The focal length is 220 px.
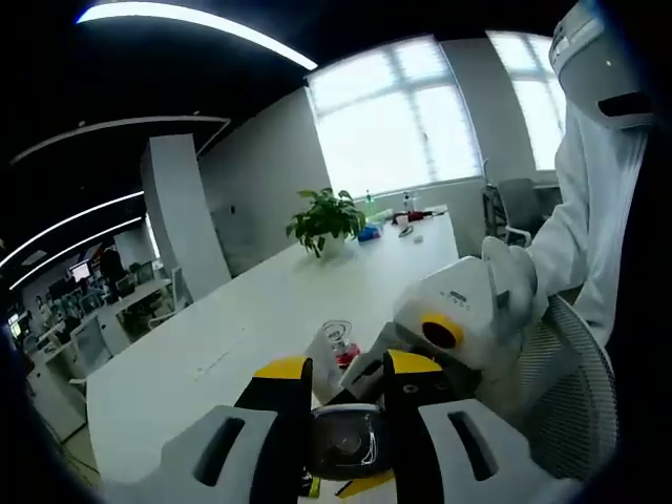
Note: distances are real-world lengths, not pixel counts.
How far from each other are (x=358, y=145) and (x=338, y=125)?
0.35m

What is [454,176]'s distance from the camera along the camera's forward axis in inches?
80.17

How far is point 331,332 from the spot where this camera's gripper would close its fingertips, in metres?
0.14

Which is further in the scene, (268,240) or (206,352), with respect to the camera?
(268,240)

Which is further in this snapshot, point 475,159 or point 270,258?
point 475,159

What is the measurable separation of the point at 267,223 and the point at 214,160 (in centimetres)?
156.3

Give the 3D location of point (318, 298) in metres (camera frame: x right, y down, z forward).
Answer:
(-0.073, 0.149, 0.720)

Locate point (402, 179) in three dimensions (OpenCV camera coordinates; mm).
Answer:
(667, -802, 2257)

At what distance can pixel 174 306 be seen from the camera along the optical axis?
141.0 cm

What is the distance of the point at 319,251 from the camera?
109.5cm

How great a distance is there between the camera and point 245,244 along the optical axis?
329.6 cm

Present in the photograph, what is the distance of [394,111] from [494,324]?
253.7 centimetres

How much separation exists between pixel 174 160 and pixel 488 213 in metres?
3.79

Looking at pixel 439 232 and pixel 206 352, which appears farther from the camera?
pixel 439 232

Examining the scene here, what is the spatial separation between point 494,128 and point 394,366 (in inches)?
100.74

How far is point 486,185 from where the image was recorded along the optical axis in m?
1.85

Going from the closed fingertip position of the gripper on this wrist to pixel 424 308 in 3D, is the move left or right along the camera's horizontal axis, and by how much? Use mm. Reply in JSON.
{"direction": "right", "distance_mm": 48}

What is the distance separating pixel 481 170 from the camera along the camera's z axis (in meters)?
1.88

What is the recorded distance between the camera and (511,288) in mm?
95

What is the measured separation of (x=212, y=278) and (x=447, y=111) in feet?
11.42

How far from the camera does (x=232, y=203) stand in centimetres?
315.1

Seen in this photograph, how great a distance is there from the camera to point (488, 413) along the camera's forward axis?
0.04 metres

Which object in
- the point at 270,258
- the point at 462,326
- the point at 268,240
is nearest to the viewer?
the point at 462,326

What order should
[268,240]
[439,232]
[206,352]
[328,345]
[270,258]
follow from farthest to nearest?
[268,240] > [270,258] > [439,232] > [206,352] > [328,345]

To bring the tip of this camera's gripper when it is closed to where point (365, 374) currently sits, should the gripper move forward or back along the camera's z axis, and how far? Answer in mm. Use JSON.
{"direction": "forward", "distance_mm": 23}

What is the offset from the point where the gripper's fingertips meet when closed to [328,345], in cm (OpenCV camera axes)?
(-1.1, 4.8, 9.8)

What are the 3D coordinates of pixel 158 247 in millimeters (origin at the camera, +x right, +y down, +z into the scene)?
(-2575, -84, 2358)
